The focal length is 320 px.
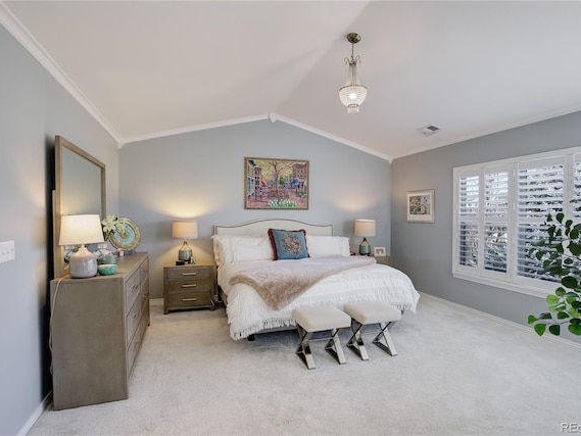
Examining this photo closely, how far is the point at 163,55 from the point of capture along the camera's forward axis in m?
2.54

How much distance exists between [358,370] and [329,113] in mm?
3443

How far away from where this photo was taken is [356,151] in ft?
18.7

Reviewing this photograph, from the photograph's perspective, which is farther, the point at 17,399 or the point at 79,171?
the point at 79,171

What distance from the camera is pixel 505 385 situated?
7.98ft

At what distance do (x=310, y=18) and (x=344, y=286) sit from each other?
8.23 feet

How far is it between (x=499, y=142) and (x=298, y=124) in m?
2.94

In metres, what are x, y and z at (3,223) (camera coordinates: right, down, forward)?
(-1.57, 0.03, 1.78)

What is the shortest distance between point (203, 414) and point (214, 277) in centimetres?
263

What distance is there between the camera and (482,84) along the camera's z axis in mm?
3125

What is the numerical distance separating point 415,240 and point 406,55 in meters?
3.17

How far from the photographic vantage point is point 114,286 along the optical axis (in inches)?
89.9

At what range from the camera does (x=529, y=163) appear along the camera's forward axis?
11.6ft

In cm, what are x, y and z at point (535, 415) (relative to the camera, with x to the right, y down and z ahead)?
(165, 133, 209)

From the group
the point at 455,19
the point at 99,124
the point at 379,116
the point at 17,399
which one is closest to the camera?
the point at 17,399

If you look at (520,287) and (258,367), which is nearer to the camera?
(258,367)

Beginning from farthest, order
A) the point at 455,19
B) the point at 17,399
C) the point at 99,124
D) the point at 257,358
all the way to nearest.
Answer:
the point at 99,124
the point at 257,358
the point at 455,19
the point at 17,399

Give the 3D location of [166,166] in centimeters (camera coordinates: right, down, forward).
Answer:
(-183, -76, 476)

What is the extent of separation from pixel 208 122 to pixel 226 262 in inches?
84.1

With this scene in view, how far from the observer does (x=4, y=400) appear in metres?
1.76

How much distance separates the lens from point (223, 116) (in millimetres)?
4718

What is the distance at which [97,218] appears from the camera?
94.8 inches
